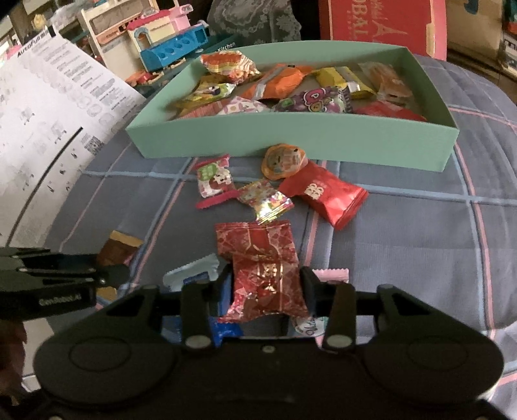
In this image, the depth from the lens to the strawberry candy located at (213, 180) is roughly 23.4 centimetres.
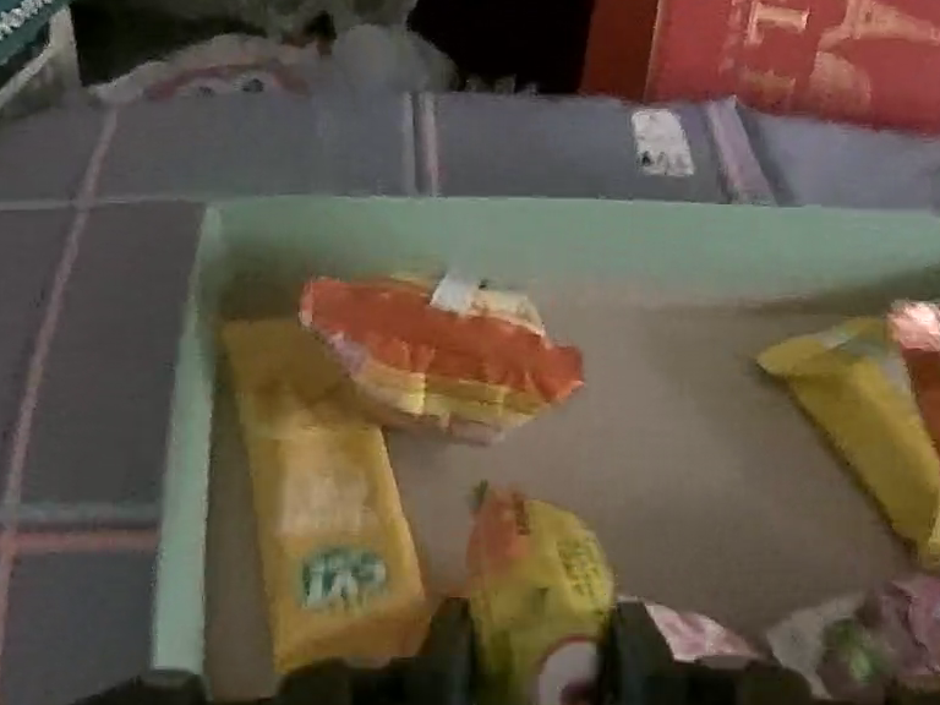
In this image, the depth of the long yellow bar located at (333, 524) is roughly 27.6 centimetres.
